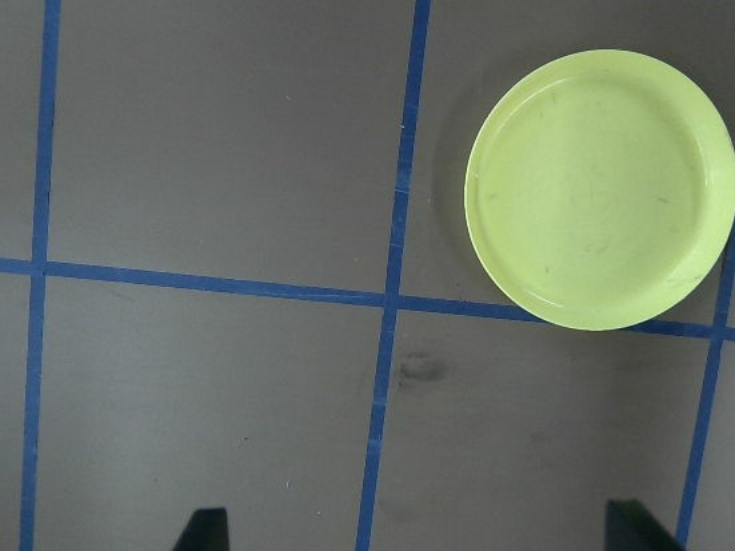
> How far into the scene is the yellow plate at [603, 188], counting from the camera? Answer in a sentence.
From the viewpoint of this photo, the yellow plate at [603, 188] is 42.7 cm away.
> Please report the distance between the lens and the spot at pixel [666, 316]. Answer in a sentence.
The estimated depth of the spot at pixel [666, 316] from the camera is 44.2 cm.
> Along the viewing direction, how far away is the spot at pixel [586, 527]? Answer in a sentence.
The distance between the lens and the spot at pixel [586, 527] is 45.7 cm.
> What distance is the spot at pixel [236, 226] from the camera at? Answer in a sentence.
The spot at pixel [236, 226] lies at roughly 42.6 cm from the camera.
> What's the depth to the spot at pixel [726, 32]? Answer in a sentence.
The spot at pixel [726, 32] is at a depth of 42.2 cm.
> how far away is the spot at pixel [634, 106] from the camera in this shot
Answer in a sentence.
The distance between the lens and the spot at pixel [634, 106] is 42.0 cm.
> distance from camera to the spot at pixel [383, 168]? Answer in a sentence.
From the viewpoint of this photo, the spot at pixel [383, 168] is 42.5 cm away.
